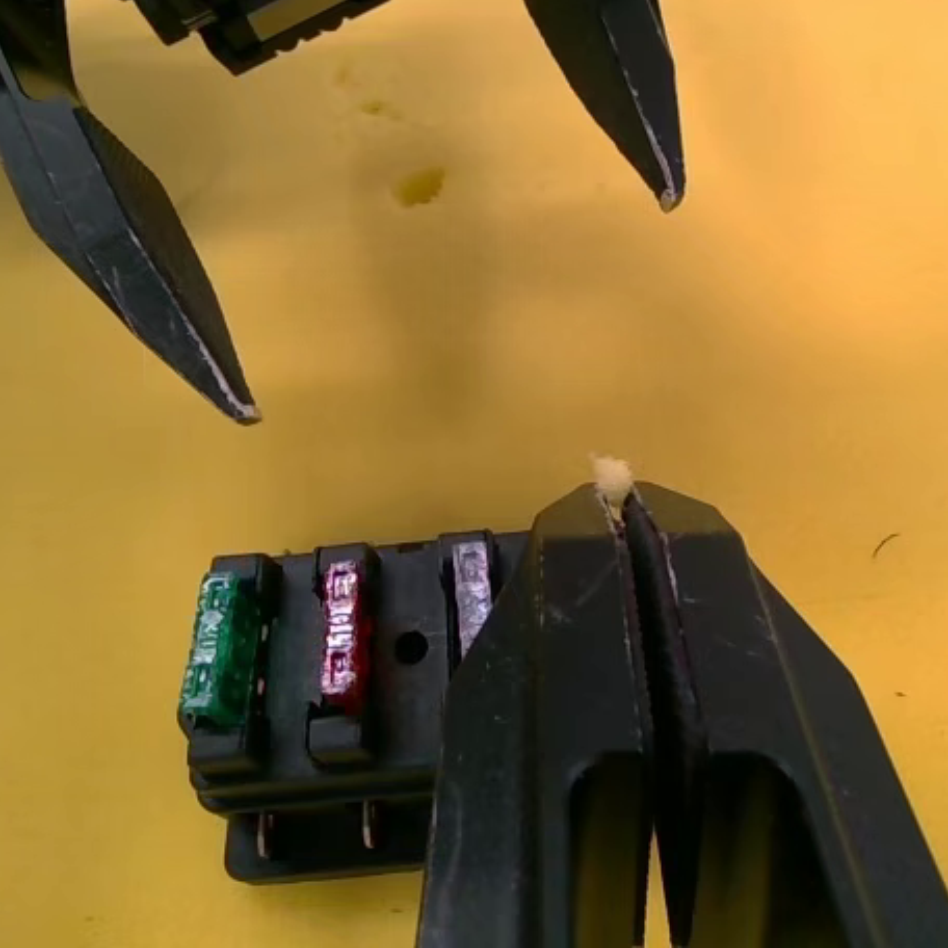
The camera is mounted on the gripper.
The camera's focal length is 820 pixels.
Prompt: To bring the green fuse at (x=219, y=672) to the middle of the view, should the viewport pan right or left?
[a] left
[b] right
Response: [a]

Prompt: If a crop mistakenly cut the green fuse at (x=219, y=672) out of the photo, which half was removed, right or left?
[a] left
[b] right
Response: [a]

